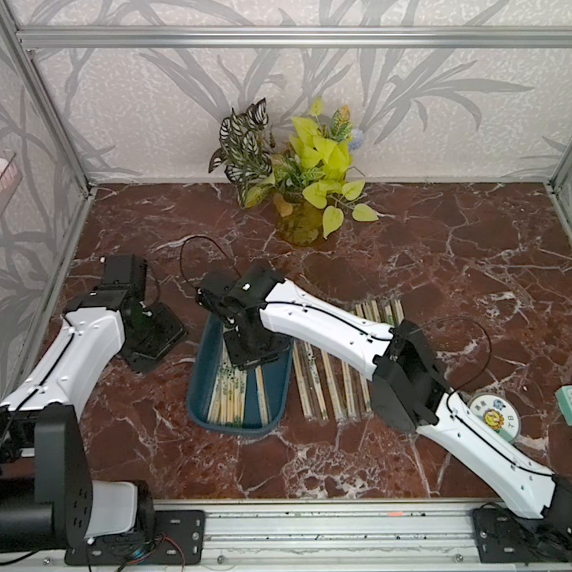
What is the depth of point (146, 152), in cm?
120.9
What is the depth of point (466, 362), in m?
0.935
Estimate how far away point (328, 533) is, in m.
0.764
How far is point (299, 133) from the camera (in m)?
0.956
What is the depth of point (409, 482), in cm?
80.5
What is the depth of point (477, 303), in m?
1.017
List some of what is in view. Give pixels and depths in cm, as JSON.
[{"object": "aluminium front rail", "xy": [425, 539], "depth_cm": 76.1}, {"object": "artificial green potted plant", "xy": [305, 179], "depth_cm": 92.9}]
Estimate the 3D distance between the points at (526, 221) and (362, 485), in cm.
69.6
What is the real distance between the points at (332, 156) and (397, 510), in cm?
59.5
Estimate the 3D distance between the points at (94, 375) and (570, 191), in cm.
116.6
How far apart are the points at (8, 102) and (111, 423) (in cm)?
63.8
